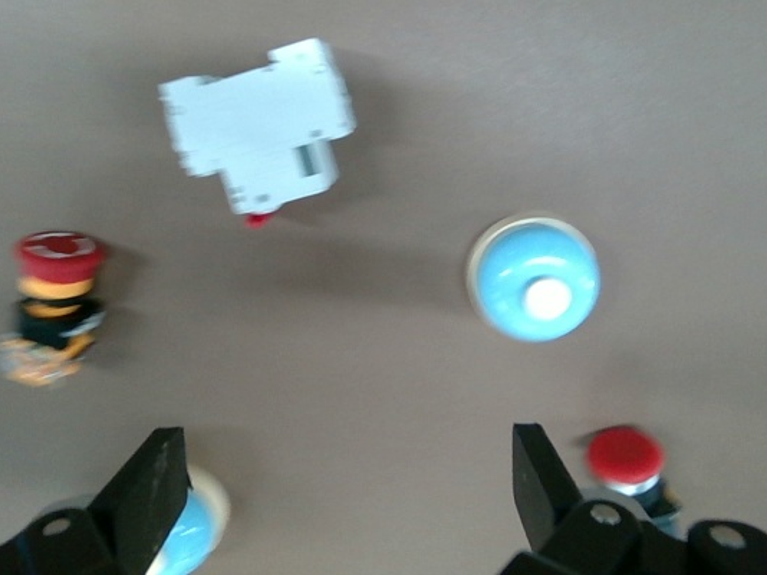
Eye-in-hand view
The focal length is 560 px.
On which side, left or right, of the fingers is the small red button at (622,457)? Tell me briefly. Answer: Right.
